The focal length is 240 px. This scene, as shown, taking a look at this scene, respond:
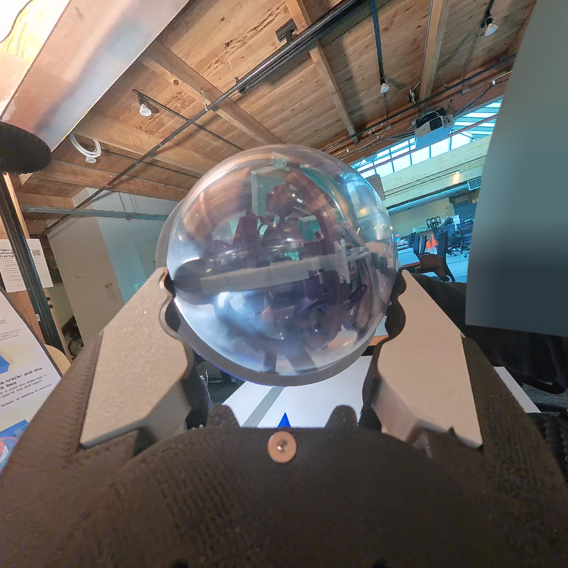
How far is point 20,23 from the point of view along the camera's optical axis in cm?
141.1

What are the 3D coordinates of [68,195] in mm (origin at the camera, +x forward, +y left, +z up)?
(4443, 4012, 1657)

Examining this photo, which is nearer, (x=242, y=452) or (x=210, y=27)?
(x=242, y=452)

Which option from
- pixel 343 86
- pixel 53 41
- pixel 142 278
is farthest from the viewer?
pixel 142 278

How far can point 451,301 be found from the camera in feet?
1.140

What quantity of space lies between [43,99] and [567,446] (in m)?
3.098

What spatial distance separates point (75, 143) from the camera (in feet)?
8.841

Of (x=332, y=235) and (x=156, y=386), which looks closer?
(x=156, y=386)

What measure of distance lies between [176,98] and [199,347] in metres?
3.876

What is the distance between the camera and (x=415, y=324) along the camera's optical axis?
88mm

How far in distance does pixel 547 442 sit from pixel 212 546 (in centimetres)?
53.3

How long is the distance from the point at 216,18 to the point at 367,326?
3256 mm

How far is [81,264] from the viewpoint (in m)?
4.820

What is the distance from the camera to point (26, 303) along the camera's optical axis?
2.013m

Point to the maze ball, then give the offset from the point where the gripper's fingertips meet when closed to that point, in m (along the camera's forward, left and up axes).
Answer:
(279,264), offset (-0.039, 0.002, -0.005)

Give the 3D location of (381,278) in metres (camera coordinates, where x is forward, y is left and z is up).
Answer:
(0.124, -0.051, 0.003)

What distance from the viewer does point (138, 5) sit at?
119.6 cm

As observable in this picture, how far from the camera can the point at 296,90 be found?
131.95 inches
